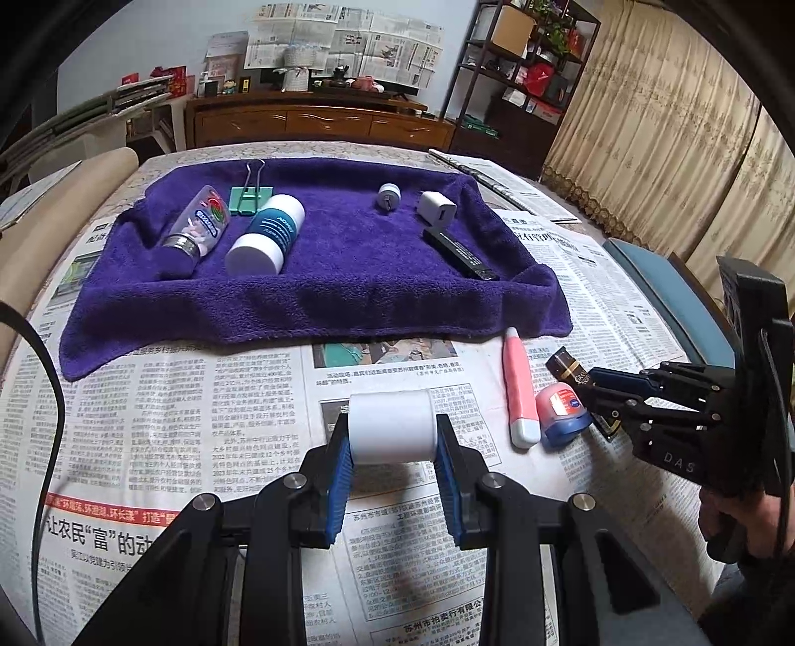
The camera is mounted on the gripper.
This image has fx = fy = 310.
Jaw opening for the white roll? Answer: 0.031 meters
distance camera the white roll Answer: 0.103 meters
